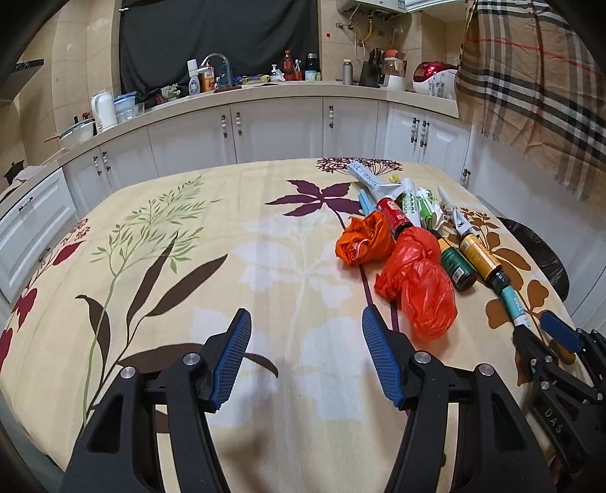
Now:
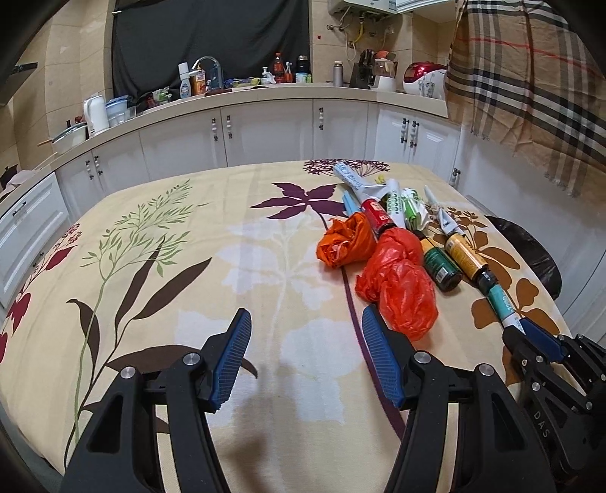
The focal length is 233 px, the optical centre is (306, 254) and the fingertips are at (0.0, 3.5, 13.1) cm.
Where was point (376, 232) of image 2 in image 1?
[393, 231]
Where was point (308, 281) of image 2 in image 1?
[327, 279]
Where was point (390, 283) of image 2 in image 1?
[411, 282]
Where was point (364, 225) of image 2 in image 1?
[384, 224]
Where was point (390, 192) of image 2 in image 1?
[406, 192]
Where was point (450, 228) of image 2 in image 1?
[464, 228]
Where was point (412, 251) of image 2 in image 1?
[431, 251]
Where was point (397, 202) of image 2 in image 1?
[412, 201]
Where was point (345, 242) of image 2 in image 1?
[365, 241]
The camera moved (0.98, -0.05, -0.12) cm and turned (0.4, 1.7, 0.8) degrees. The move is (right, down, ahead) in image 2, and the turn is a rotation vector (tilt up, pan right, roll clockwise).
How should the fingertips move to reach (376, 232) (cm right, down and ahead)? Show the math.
Match in image 1: (393, 231)
Lens distortion: small
Without the rotation = (393, 231) rotated by (-0.4, -1.7, -0.8) degrees = (385, 232)
Shift in x = 385 − 376 = 9 px, too small to triangulate
Depth by eye ≈ 22.3 cm
Right of the camera ≈ 7.0 cm
Down from the camera ≈ -2.1 cm
From the fingertips = (right, down, depth) − fingertips = (7.0, -2.1, 22.3) − (0.0, 3.5, 13.1) = (7.0, -5.6, 9.2) cm
Would the fingertips close on that exact spot? no
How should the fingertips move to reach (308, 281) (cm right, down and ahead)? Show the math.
Match in image 1: (327, 279)
Lens distortion: small
Without the rotation = (327, 279) rotated by (-0.4, -1.7, -0.8) degrees = (320, 280)
Shift in x = 320 − 308 = 12 px
Pixels from centre = 320 − 306 = 14 px
Depth = (focal length × move right − pixels from centre × move ahead) / shift = (233 × 0.98 − 14 × (-0.12)) / 12 = (228.34 − (-1.68)) / 12 = 230.02 / 12 = 19.2 cm
Right of the camera = (x − centre x) × depth / focal length = (308 − 306) × 19.2 / 233 = 0.2 cm
Down from the camera = (y − centre y) × depth / focal length = (281 − 254) × 19.2 / 233 = 2.2 cm
From the fingertips = (right, down, depth) − fingertips = (0.2, 2.2, 19.2) − (0.0, 3.5, 13.1) = (0.2, -1.3, 6.1) cm
Would the fingertips close on that exact spot? no
